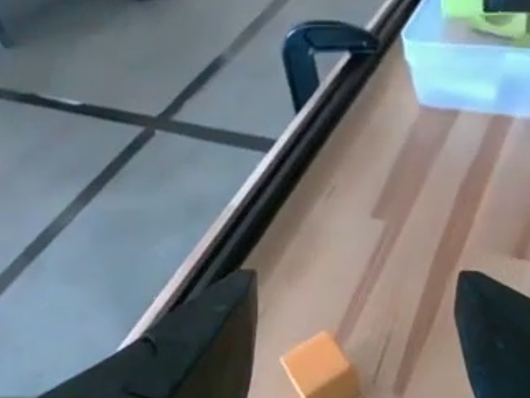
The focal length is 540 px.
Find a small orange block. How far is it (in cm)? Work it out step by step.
Pixel: (321, 370)
Opposite edges: (294, 391), (351, 361)
Span in the image = sqrt((351 - 294)^2 + (391 - 361)^2) = 64 px
Physical span ≈ 3.3 cm
Depth = focal length * physical span / span in the image = 540 * 3.3 / 64 = 27.8 cm
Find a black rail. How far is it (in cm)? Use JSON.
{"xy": [279, 165], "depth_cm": 43.5}
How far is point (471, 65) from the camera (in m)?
0.41
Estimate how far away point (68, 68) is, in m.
2.65
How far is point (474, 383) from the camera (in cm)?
9.7
